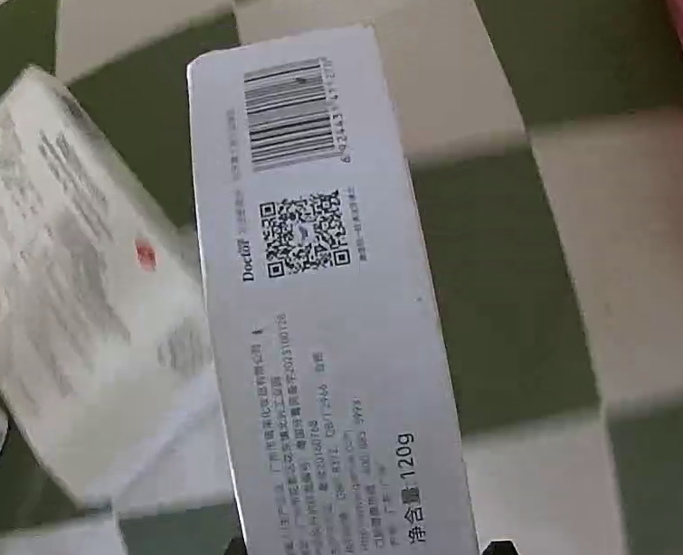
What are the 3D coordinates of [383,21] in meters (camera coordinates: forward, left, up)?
(0.164, -0.012, 0.082)

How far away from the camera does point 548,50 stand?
15.2cm

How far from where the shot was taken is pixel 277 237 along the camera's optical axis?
0.109 m

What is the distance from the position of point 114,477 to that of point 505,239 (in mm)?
131

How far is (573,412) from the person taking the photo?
130 millimetres

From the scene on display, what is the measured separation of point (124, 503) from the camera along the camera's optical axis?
0.485 feet

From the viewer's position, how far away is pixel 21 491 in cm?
15.7

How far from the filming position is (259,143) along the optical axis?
0.114 m

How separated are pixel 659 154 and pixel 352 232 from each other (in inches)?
3.80

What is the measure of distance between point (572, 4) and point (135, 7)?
5.95 inches

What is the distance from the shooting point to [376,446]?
98mm

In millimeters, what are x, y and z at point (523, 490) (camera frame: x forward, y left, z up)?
(129, -46, -53)

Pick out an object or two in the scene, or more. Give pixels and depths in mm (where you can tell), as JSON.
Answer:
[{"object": "white printed box", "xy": [68, 286]}, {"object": "long white toothpaste box", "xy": [339, 385], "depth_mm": 101}]

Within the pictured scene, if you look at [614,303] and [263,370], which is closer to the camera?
[263,370]

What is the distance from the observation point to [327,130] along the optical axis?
11.4cm

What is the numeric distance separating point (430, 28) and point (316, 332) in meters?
0.109

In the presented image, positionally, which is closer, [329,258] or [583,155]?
[329,258]
